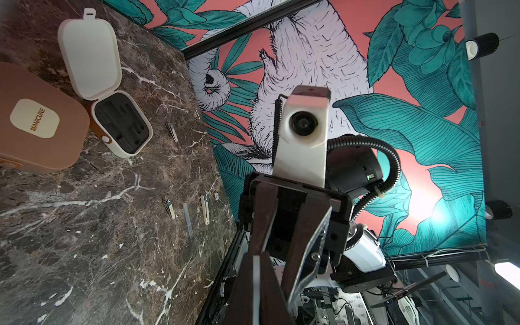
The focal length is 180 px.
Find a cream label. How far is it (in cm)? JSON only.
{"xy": [40, 120], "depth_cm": 22.8}
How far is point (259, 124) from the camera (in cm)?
76.9
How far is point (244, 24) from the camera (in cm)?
69.1
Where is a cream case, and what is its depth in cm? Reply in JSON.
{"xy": [120, 124], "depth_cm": 35.2}
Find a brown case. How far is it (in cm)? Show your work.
Location: (46, 152)
Edges: (44, 81), (44, 173)
Apparent size = 173 − 81 = 92 px
True size ≈ 11.4 cm
Depth = focal length × true size ÷ apparent size = 180 × 11.4 ÷ 92 = 22.3 cm
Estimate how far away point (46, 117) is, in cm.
23.5
